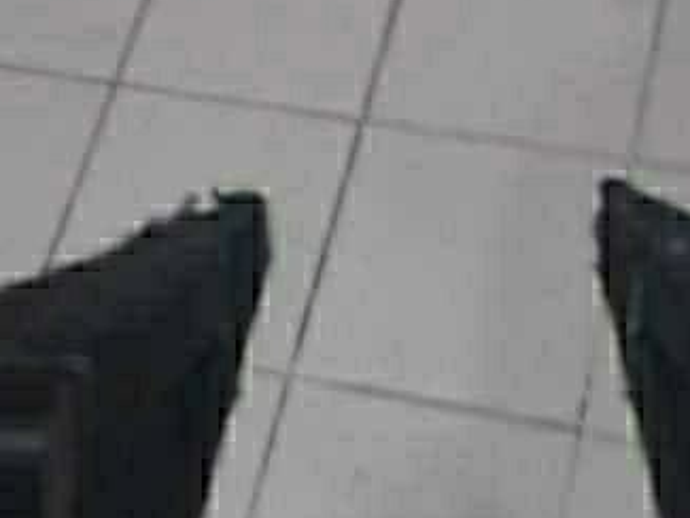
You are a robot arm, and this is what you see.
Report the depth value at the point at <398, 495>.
126.7 centimetres
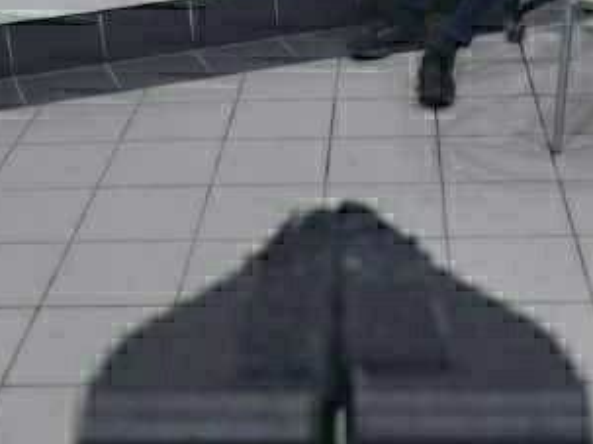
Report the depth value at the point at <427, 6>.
351.3 centimetres
